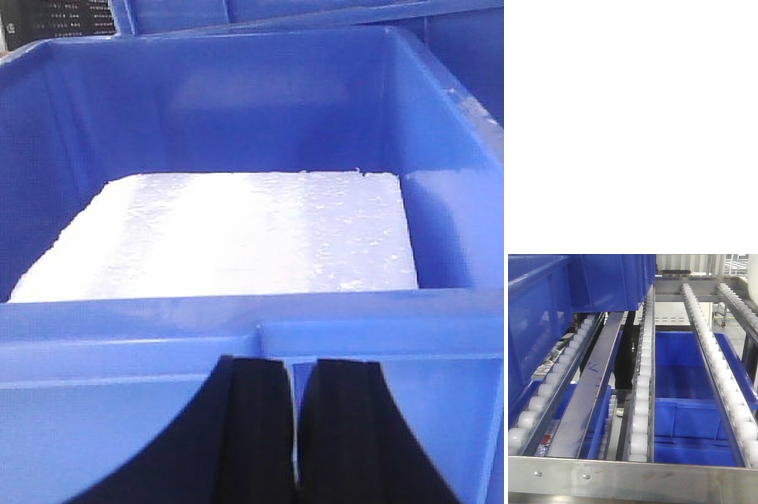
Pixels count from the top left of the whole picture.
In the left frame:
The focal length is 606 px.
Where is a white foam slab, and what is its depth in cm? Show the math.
Position in the image: (234, 234)
Endpoints: (57, 239), (408, 227)
Size in pixels = √((408 - 57)² + (239 - 227)²) = 351 px
Real size ≈ 24.5 cm
Depth = focal length × real size / size in pixels = 606 × 24.5 / 351 = 42.3 cm
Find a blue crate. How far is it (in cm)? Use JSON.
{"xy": [271, 332], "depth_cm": 16.3}
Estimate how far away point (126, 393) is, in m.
0.189
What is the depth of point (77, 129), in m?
0.577
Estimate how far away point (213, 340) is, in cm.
15.9
